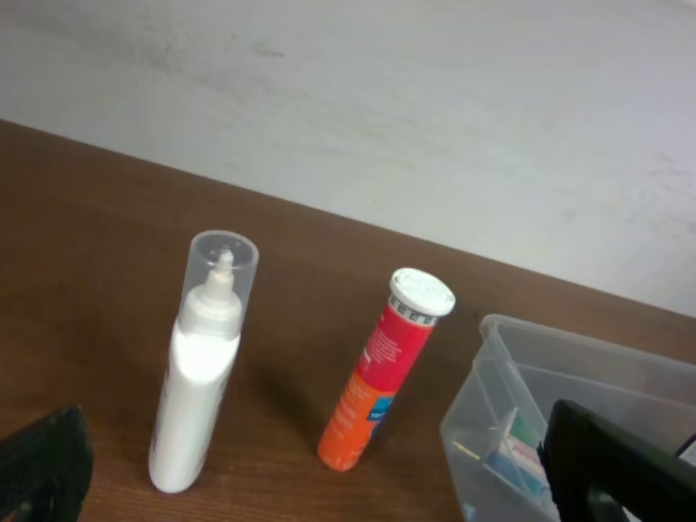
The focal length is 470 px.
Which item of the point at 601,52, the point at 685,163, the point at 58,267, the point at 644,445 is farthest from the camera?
the point at 685,163

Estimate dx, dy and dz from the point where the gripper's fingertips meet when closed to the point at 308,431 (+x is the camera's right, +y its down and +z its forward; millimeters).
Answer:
(-21, 80, 218)

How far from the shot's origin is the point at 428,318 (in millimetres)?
238

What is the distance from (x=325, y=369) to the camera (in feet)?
1.220

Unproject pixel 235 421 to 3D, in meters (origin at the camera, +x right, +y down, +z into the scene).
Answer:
(-0.073, 0.103, 0.299)

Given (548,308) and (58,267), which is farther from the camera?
(548,308)

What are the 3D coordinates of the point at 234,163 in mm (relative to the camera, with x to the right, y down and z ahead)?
(-145, -124, 591)

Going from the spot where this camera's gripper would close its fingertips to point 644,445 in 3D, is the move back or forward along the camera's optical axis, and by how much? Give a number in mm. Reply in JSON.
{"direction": "back", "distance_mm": 19}

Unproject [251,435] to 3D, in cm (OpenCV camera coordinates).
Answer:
(-6.1, 11.1, 29.4)

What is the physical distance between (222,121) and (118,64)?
0.426ft

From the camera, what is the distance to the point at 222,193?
22.42 inches

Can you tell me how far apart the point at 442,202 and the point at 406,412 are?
0.354m

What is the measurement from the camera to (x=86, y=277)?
1.182 ft

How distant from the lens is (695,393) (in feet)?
1.204

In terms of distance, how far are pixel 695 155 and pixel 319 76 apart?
51.1cm

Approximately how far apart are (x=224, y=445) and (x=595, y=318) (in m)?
0.544

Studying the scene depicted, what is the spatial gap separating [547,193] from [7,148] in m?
0.659

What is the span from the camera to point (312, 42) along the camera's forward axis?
1.748 ft

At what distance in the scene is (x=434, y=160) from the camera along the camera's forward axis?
0.615 metres

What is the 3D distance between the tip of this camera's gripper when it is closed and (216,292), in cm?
11.5

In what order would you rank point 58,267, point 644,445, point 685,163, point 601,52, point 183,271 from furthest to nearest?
point 685,163, point 601,52, point 183,271, point 58,267, point 644,445

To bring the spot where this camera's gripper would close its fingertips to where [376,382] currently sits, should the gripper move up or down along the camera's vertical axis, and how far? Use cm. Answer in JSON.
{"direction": "down", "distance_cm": 3.4}

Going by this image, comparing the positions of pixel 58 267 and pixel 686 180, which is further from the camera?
pixel 686 180

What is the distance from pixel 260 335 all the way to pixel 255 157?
0.948ft

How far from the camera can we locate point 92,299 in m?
0.343

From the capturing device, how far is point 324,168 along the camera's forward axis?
1.989ft

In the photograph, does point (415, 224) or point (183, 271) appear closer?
point (183, 271)
